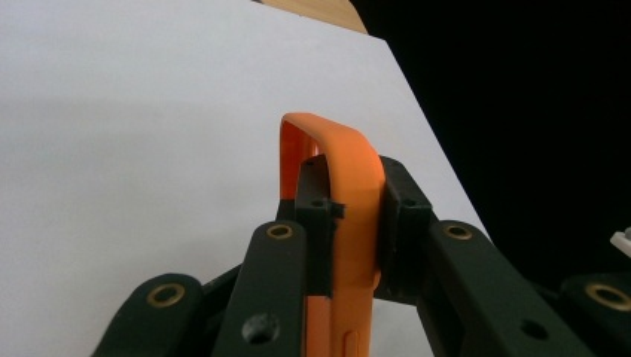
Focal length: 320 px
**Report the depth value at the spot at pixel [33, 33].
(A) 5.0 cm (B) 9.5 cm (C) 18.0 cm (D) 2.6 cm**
C

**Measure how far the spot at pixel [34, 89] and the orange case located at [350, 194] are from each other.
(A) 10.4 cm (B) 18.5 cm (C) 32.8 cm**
B

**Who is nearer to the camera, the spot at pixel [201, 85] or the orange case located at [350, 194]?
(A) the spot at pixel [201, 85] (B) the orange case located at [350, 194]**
B

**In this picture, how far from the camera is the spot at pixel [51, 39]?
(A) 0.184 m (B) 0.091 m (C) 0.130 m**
A

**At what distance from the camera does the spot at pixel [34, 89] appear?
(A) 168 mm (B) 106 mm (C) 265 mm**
A

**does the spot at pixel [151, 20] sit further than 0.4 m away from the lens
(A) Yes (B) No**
B

